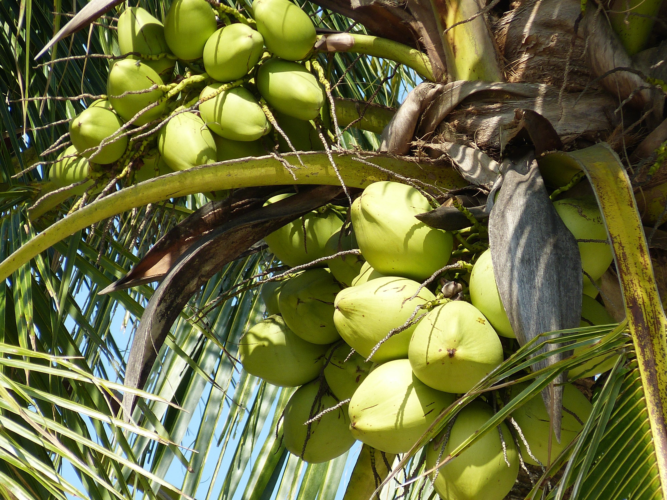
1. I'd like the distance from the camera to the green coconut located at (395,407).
Estimated at 2.02 m.
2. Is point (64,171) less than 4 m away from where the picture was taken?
yes
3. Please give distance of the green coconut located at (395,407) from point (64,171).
About 1.10 m apart.
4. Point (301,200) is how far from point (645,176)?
It's about 0.83 m.
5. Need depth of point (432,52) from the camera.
Estimated at 2.48 m.
